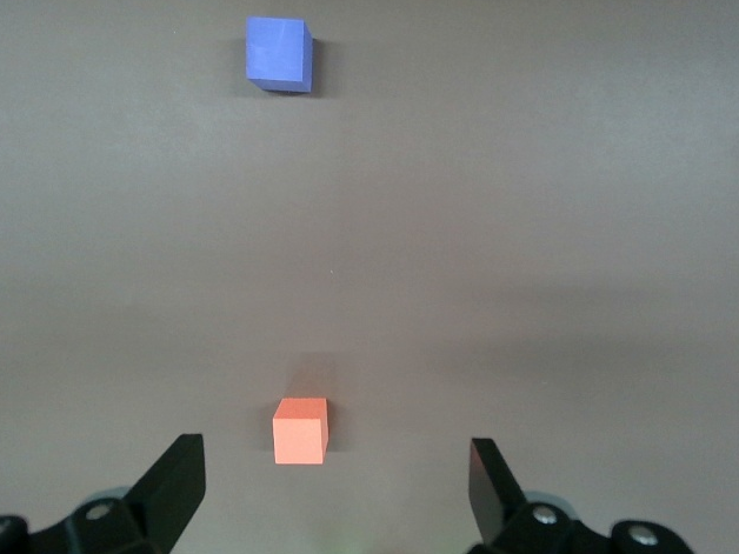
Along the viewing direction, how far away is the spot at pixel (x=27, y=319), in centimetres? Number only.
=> 60.0
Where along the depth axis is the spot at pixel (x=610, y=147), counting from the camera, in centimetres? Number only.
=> 54.5
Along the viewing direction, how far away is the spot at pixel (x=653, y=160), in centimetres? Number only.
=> 54.8
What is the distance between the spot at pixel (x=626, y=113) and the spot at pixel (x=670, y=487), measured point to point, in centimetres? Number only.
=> 52.0
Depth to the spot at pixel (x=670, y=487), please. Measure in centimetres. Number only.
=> 63.9
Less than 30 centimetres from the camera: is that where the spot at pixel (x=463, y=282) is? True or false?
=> False.
